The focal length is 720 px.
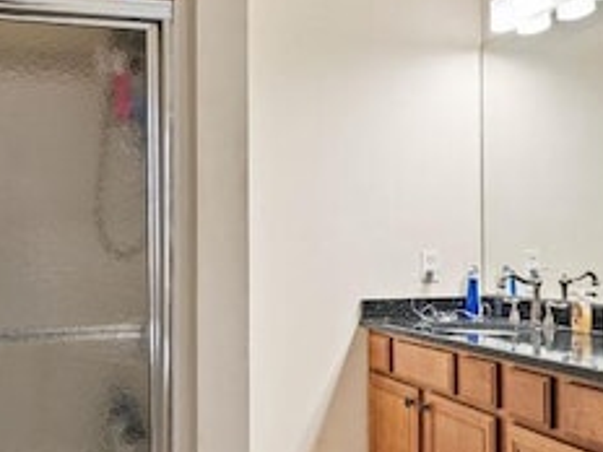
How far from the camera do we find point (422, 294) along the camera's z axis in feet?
10.1

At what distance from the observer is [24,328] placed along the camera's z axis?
172cm

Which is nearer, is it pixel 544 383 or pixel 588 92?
pixel 544 383

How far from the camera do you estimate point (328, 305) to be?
2.95 meters

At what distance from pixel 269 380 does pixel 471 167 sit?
1.28 metres

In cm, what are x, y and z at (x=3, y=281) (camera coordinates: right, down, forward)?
(-73, 14, 171)

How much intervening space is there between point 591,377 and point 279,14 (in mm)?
1887

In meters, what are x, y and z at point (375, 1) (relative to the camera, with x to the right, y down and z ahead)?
(0.30, -0.93, 3.10)

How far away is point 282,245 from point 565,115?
1209 mm

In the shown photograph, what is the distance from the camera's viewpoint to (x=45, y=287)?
1.74 metres

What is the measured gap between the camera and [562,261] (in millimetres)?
2828

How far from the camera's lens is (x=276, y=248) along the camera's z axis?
2.89 meters

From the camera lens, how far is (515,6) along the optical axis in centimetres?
299

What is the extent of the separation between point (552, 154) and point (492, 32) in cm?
64

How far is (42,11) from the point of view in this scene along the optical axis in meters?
1.74

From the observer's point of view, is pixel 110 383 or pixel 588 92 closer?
pixel 110 383

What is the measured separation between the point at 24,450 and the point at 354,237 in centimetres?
165

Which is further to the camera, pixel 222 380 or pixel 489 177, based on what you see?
pixel 489 177

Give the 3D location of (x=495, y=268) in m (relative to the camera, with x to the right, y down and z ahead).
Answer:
(0.82, 0.19, 3.12)

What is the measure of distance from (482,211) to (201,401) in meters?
1.90

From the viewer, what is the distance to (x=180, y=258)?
69.2 inches
